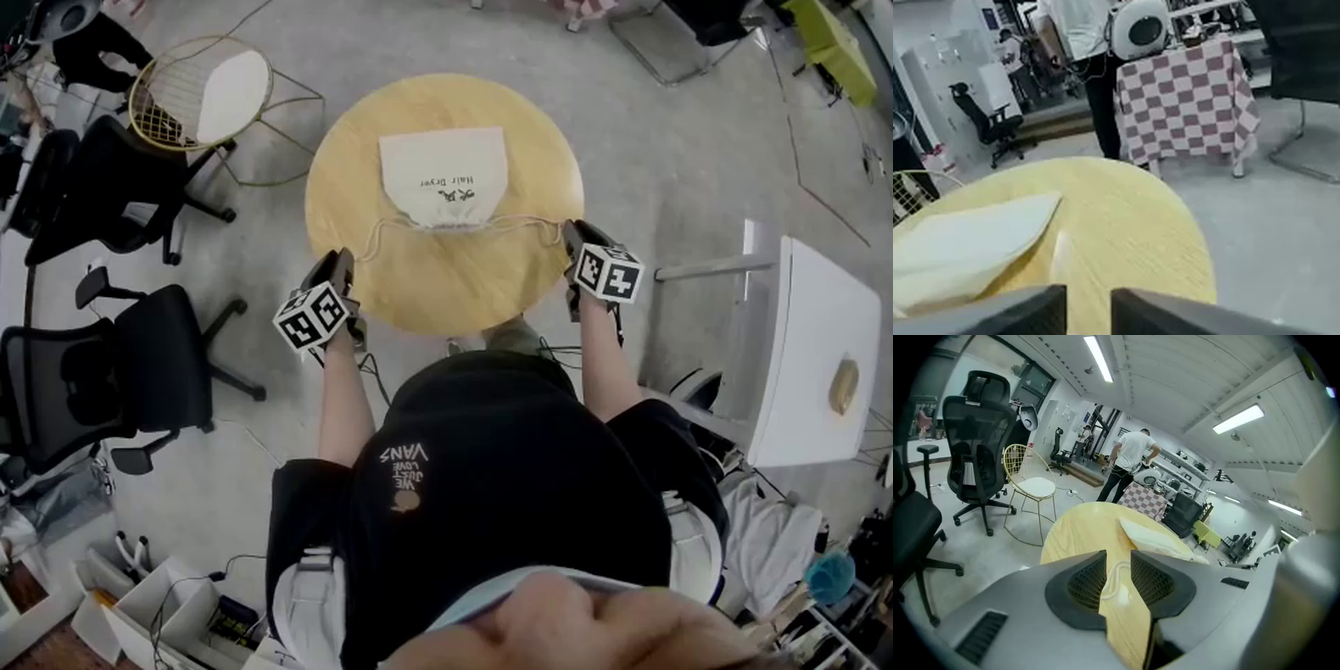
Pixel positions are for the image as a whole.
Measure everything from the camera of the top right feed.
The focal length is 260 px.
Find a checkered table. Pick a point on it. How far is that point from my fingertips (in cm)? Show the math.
Where the fingertips would meet: at (1069, 282), depth ~ 10.7 cm
Checkered table: at (1182, 107), depth ~ 136.2 cm
Ahead = object depth - fingertip depth = 136.2 - 10.7 = 125.5 cm
Right of the fingertips ~ 54.0 cm
Down from the fingertips ~ -34.2 cm
Straight-line distance = sqrt(ahead**2 + right**2 + down**2) = sqrt(125.5**2 + 54.0**2 + (-34.2)**2) = 140.8 cm
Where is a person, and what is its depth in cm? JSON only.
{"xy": [1079, 11], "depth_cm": 153.9}
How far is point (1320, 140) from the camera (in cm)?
139.7
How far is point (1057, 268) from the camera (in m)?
0.251
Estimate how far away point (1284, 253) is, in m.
0.907
